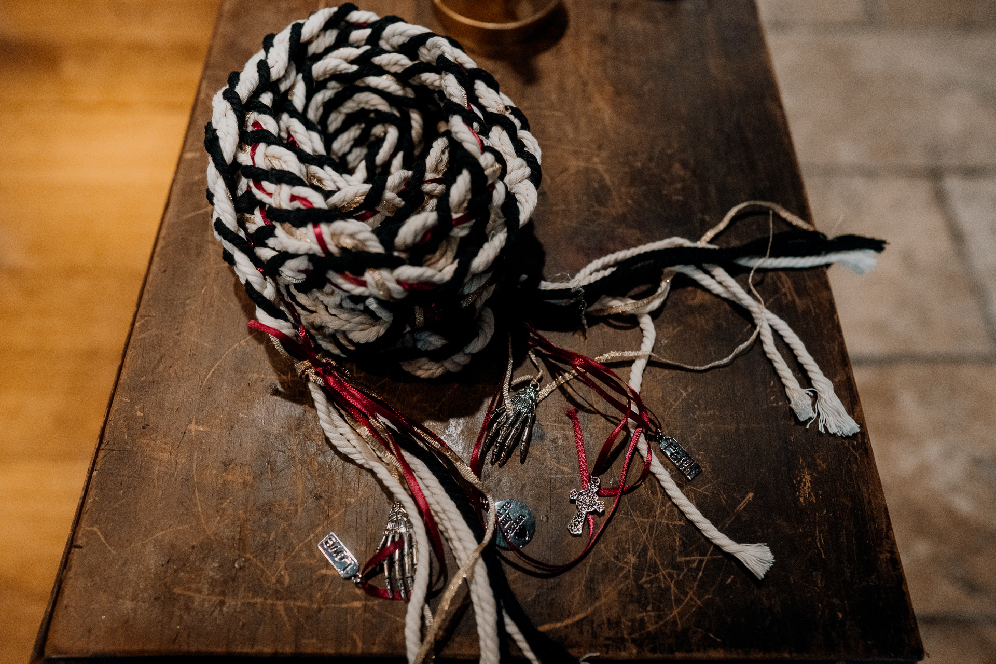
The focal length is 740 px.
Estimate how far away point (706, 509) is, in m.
0.290
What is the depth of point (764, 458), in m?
0.299
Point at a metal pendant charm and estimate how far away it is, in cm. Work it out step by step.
Pixel: (401, 555)
Opposite edges: (398, 503), (401, 598)
Apparent size = √((401 − 398)² + (598 − 503)²) = 95 px
True size ≈ 3.5 cm
Distance from the camera = focal length × true size / apparent size = 740 × 3.5 / 95 = 27.3 cm
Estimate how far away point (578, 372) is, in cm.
30.6
